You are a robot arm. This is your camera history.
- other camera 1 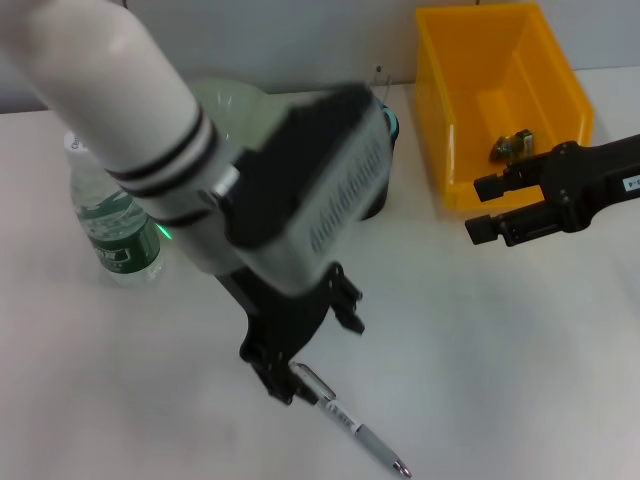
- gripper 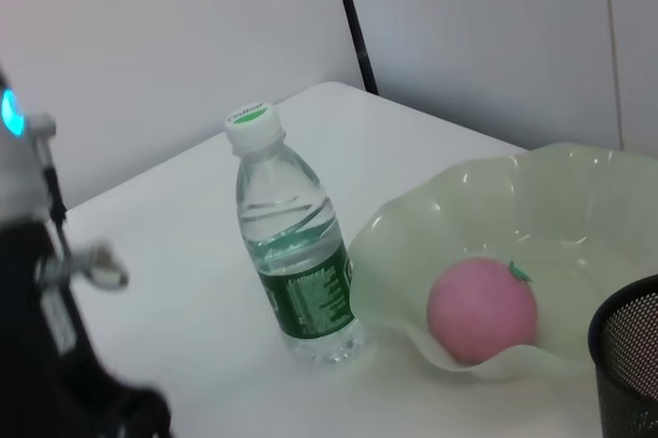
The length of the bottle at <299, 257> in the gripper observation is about 0.179 meters.
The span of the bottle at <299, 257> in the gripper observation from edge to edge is 0.058 meters.
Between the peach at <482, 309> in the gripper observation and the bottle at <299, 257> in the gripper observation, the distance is 0.110 meters.
